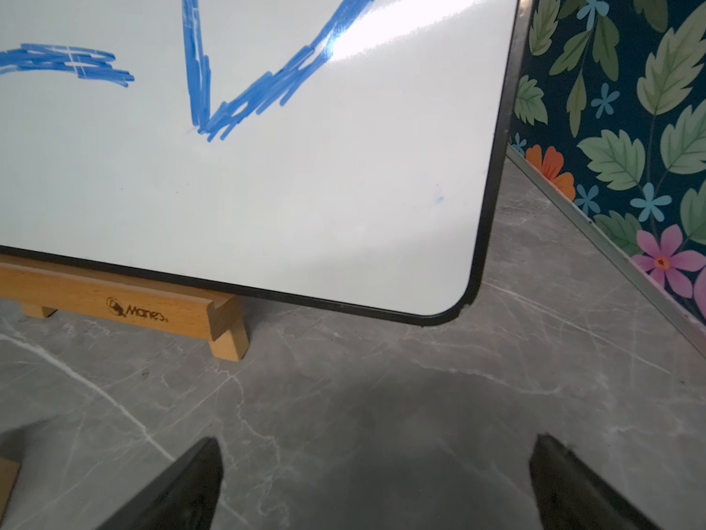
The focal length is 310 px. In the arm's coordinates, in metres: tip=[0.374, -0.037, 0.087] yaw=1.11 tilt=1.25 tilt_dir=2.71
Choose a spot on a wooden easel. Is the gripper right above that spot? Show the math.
Wooden easel: pixel (170, 308)
Spot straight below the gripper: (378, 512)
Gap right in the picture ≈ -0.104 m
Gap up in the picture ≈ 0.070 m
Picture right, in the arm's axes = (cos(yaw), sin(yaw)) = (cos(1.11), sin(1.11)) = (0.445, 0.896)
Picture up, in the arm's axes = (-sin(yaw), cos(yaw)) = (-0.896, 0.445)
Move = gap right × picture right + gap up × picture up = -0.104 × (0.445, 0.896) + 0.070 × (-0.896, 0.445) = (-0.109, -0.062) m
New position = tip + move = (0.374, -0.037) + (-0.109, -0.062) = (0.265, -0.099) m
Distance to move = √((-0.109)² + (-0.062)²) = 0.125 m
Lined up (within 0.02 m)? 0.125 ≥ 0.02, so no
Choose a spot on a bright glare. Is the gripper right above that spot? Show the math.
Bright glare: pixel (395, 20)
Spot straight below the gripper: (378, 512)
Gap right in the picture ≈ 0.013 m
Gap up in the picture ≈ 0.113 m
Picture right, in the arm's axes = (cos(yaw), sin(yaw)) = (cos(1.11), sin(1.11)) = (0.445, 0.896)
Picture up, in the arm's axes = (-sin(yaw), cos(yaw)) = (-0.896, 0.445)
Move = gap right × picture right + gap up × picture up = 0.013 × (0.445, 0.896) + 0.113 × (-0.896, 0.445) = (-0.095, 0.062) m
New position = tip + move = (0.374, -0.037) + (-0.095, 0.062) = (0.279, 0.025) m
Distance to move = √((-0.095)² + 0.062²) = 0.113 m
Lined up (within 0.02 m)? 0.113 ≥ 0.02, so no
